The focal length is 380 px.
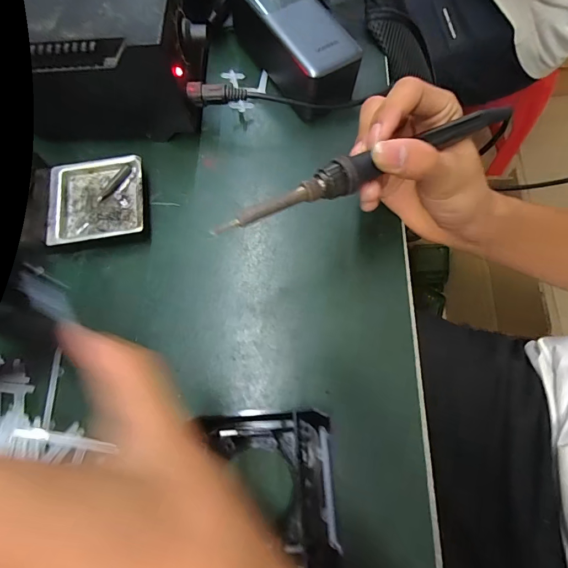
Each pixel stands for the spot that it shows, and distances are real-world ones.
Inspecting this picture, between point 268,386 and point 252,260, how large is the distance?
95 mm

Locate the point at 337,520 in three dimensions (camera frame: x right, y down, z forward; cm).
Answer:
(3.2, 14.3, 22.7)

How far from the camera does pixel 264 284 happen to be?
0.935ft

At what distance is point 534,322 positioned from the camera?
0.684m

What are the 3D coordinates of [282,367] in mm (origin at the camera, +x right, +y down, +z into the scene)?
(-1, 59, 265)

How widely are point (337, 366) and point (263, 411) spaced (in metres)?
0.060

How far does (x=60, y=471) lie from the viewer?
104mm

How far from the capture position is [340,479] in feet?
0.785

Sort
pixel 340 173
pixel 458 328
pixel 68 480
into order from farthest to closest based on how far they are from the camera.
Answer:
pixel 458 328 → pixel 340 173 → pixel 68 480

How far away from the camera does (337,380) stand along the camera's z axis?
26.3 centimetres

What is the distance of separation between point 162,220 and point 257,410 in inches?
6.54

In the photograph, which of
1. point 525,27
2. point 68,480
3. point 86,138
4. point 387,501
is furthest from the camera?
point 525,27

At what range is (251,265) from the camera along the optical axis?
290mm

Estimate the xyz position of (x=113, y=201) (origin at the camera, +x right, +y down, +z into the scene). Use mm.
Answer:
(-135, -65, 297)

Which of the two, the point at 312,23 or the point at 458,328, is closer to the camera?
the point at 312,23

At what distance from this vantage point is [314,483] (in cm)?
24.1

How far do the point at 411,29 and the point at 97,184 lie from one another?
32.8 centimetres

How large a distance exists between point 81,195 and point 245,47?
207 mm

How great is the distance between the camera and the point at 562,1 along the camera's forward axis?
525 millimetres

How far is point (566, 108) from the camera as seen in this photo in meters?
1.233

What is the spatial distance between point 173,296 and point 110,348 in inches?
5.14

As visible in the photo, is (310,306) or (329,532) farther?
(310,306)
